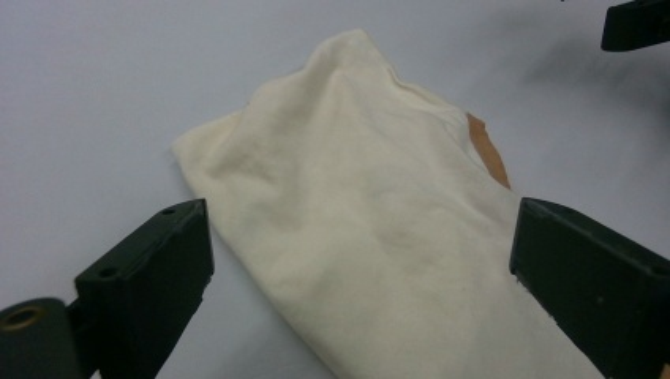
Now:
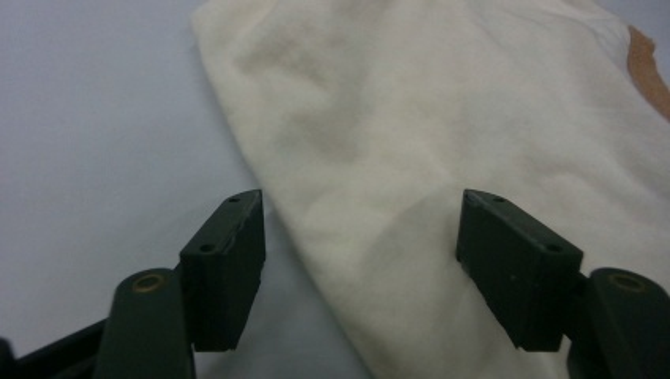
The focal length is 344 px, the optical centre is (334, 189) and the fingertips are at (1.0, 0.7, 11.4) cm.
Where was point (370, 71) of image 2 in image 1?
[302, 166]
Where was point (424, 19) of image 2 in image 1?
[335, 123]
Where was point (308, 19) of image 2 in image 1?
[256, 140]
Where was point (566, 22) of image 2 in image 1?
[425, 116]
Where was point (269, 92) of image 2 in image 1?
[235, 190]
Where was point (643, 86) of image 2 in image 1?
[481, 150]
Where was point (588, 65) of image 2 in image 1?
[440, 144]
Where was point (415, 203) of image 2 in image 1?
[346, 247]
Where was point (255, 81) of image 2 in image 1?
[223, 183]
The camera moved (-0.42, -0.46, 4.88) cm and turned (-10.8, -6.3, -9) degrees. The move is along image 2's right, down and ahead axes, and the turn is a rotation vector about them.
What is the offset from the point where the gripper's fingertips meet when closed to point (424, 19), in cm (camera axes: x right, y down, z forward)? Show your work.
Same point in image 1: (335, 123)
Lens distortion: small
Without the rotation = (335, 123) rotated by (10.8, 6.3, 9) degrees = (390, 56)
Disparity in y = 56 - 19 = 37 px
Pixels from centre = 56 - 189 = -133 px
Depth = (focal length * move down - pixels from centre * move ahead) / disparity = (344 * (-0.46) - (-133) * 4.88) / 37 = (-158.24 - (-649.04)) / 37 = 490.8 / 37 = 13.3 cm
Right of the camera = (x - centre x) * depth / focal length = (424 - 334) * 13.3 / 344 = 3.5 cm
Down from the camera = (y - centre y) * depth / focal length = (19 - 189) * 13.3 / 344 = -6.6 cm
Offset = (right, down, depth) - fingertips = (3.5, -6.6, 13.3) - (1.0, 0.7, 11.4) = (2.5, -7.3, 1.9) cm
Between the fingers? no
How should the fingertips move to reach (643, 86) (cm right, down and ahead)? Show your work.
Same point in image 1: (481, 150)
Lens distortion: small
Without the rotation = (481, 150) rotated by (10.8, 6.3, 9) degrees = (544, 107)
Disparity in x = 544 - 643 = -99 px
Pixels from centre = 544 - 334 = 210 px
Depth = (focal length * move right - pixels from centre * move ahead) / disparity = (344 * (-0.42) - 210 * 4.88) / (-99) = (-144.48 - 1024.8) / (-99) = -1169.28 / (-99) = 11.8 cm
Right of the camera = (x - centre x) * depth / focal length = (643 - 334) * 11.8 / 344 = 10.6 cm
Down from the camera = (y - centre y) * depth / focal length = (86 - 189) * 11.8 / 344 = -3.5 cm
Offset = (right, down, depth) - fingertips = (10.6, -3.5, 11.8) - (1.0, 0.7, 11.4) = (9.6, -4.2, 0.4) cm
Between the fingers? no
